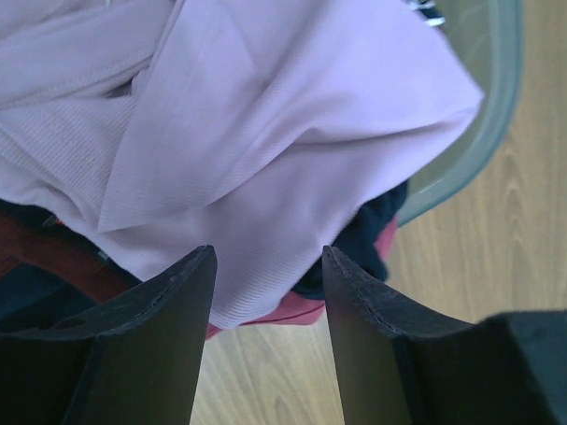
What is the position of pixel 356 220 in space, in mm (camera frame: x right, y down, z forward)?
(38, 4, 189)

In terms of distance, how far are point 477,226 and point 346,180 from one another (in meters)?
0.23

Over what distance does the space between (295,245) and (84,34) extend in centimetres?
13.0

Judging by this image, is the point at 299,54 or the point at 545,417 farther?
the point at 299,54

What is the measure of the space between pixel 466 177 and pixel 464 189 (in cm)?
10.5

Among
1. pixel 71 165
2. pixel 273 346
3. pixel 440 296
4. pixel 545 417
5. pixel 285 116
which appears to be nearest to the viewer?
pixel 545 417

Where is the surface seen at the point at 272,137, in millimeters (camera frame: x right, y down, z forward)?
(-5, -36, 177)

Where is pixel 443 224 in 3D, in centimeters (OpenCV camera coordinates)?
(14.7, 1.1, 33.5)

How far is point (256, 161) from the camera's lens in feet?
0.58

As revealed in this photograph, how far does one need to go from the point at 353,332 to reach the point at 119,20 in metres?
0.16

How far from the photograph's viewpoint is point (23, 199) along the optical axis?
165 millimetres

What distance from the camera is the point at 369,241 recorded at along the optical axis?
7.40 inches

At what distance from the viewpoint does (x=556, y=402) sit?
0.03 m

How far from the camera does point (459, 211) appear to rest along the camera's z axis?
33.6 centimetres

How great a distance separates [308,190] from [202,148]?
0.180 feet

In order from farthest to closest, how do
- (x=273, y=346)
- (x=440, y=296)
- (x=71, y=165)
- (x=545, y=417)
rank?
(x=440, y=296), (x=273, y=346), (x=71, y=165), (x=545, y=417)

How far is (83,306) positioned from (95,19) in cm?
13.4

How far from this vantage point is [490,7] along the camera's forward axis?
0.29m

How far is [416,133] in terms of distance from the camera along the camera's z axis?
0.20m

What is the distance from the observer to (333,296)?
4.52 inches

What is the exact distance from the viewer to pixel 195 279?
11.4cm

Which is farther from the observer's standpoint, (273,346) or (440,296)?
(440,296)
